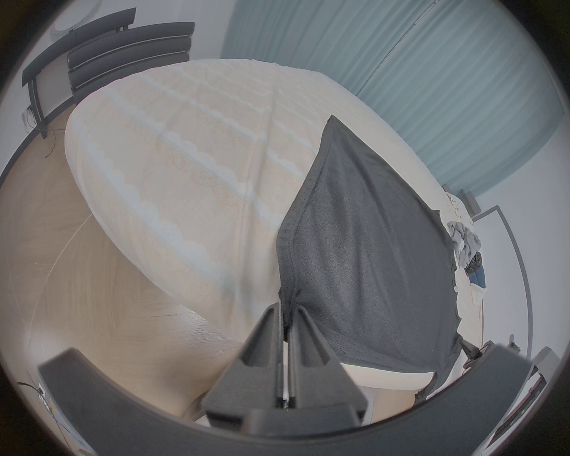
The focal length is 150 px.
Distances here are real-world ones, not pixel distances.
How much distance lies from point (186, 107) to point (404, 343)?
0.454 metres

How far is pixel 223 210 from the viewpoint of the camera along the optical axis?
0.132 meters

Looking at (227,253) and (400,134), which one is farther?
(400,134)

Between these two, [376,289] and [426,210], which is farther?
[426,210]

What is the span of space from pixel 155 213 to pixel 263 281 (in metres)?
0.109

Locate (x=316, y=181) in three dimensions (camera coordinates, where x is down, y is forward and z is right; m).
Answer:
(-0.059, 0.190, 0.040)

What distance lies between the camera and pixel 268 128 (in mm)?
204

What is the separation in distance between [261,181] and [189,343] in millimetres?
526

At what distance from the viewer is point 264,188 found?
15.9 cm

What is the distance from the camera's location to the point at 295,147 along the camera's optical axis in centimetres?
21.3

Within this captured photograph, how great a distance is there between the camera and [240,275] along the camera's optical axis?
0.385 ft

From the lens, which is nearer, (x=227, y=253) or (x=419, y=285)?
(x=227, y=253)

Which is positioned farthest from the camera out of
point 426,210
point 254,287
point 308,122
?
point 426,210

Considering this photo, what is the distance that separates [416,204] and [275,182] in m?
0.402

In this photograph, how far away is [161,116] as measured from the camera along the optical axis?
0.141 metres

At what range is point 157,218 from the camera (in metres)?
0.107

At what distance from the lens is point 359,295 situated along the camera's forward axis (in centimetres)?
14.6

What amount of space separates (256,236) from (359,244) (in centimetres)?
12.4

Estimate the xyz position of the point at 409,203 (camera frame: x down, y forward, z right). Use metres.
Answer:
(-0.059, 0.312, 0.305)

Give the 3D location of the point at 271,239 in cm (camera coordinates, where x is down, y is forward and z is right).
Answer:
(1.1, 13.9, -1.2)

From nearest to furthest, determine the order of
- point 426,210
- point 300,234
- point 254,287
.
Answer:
point 254,287 → point 300,234 → point 426,210

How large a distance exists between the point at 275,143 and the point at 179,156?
12.4 centimetres

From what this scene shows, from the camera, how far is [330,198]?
7.26 inches
